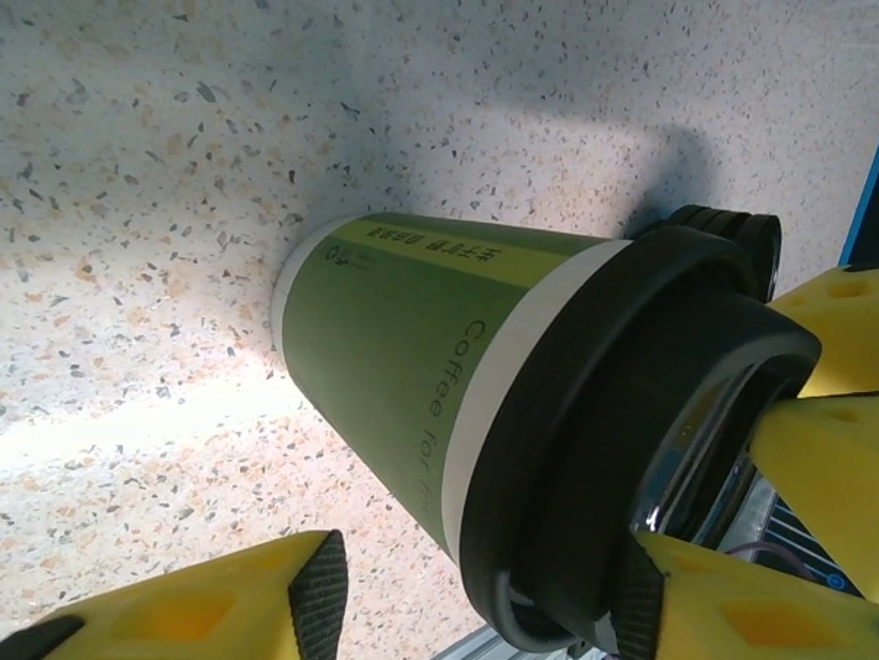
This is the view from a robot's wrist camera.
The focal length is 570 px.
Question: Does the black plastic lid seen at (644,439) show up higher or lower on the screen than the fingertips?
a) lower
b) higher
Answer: b

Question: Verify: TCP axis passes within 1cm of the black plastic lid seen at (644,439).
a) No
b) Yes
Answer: a

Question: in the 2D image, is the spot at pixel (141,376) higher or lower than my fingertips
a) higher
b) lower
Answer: a

